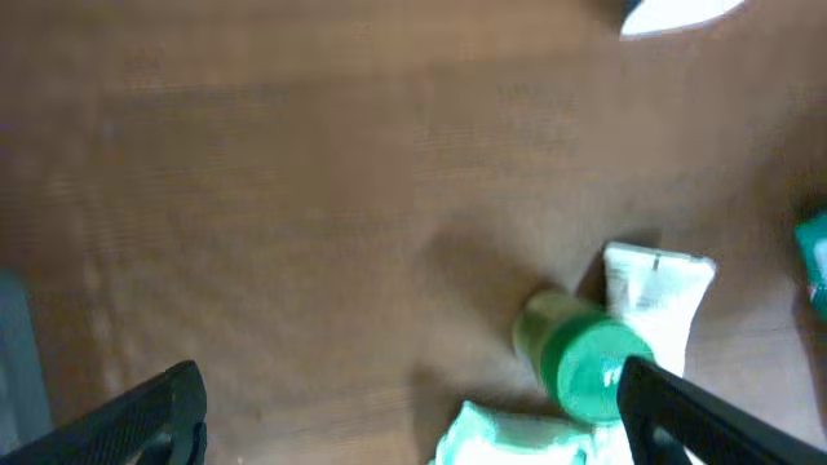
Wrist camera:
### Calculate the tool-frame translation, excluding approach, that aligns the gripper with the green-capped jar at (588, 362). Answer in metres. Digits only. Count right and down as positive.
(0.105, 0.109)

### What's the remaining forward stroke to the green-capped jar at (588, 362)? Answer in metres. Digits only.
0.121

